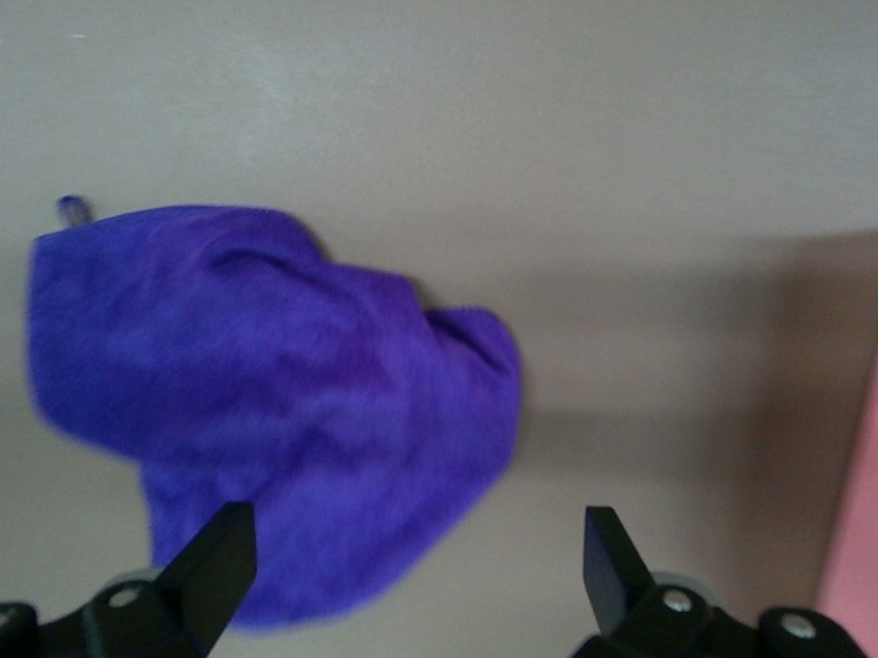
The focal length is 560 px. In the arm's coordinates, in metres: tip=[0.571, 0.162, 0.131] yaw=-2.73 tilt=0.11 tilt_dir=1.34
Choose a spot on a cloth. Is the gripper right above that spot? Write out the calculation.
Cloth: at (276, 376)
Spot straight below the gripper: (452, 386)
Error right in the picture ~ -0.090 m
Error up in the picture ~ 0.003 m
Picture right, in the arm's axes = (cos(yaw), sin(yaw)) = (cos(-2.73), sin(-2.73)) = (-0.916, -0.400)
Picture up, in the arm's axes = (-sin(yaw), cos(yaw)) = (0.400, -0.916)
Move = error right * picture right + error up * picture up = -0.090 * (-0.916, -0.400) + 0.003 * (0.400, -0.916) = (0.084, 0.033) m
Target = tip + move = (0.571, 0.162) + (0.084, 0.033) = (0.655, 0.195) m
Length of the move = sqrt(0.084**2 + 0.033**2) = 0.090 m
Lined up (within 0.02 m)? 0.090 >= 0.02, so no
